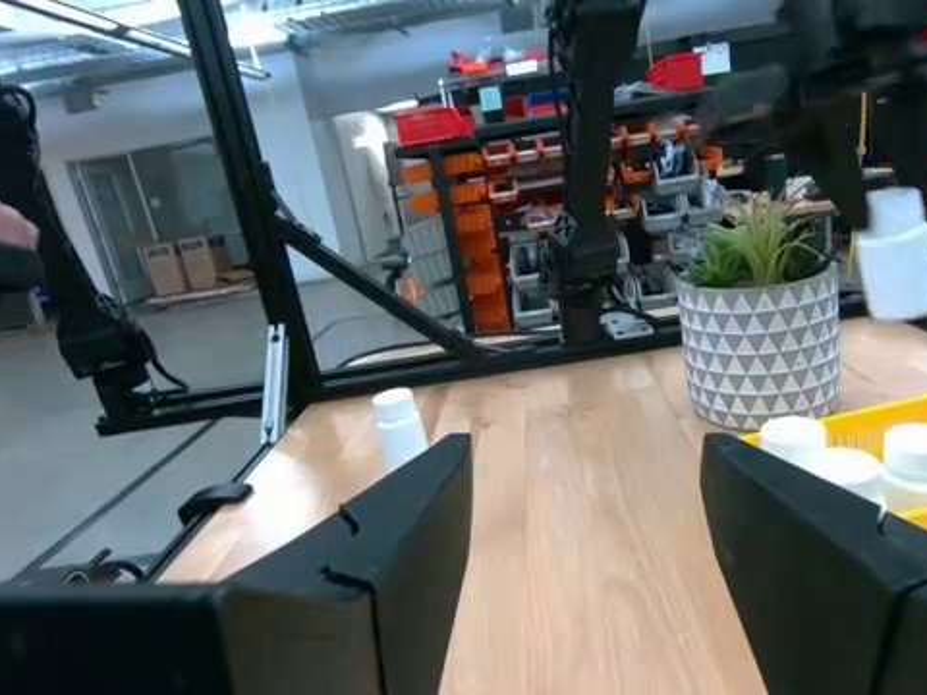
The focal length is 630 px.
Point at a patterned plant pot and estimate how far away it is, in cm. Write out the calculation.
Position in the image: (759, 331)
Endpoints: (686, 358), (838, 343)
Apparent span = sqrt((838 - 686)^2 + (358 - 343)^2) = 153 px
True span ≈ 12.4 cm
Depth = focal length * true span / apparent span = 630 * 12.4 / 153 = 51.1 cm
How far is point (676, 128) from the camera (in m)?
2.18
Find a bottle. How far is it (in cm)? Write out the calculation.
Position in the image: (897, 248)
Endpoints: (884, 190), (910, 319)
Apparent span = sqrt((910 - 884)^2 + (319 - 190)^2) = 132 px
True span ≈ 7.8 cm
Depth = focal length * true span / apparent span = 630 * 7.8 / 132 = 37.2 cm
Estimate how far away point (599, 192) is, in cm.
69.5
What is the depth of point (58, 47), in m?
4.60
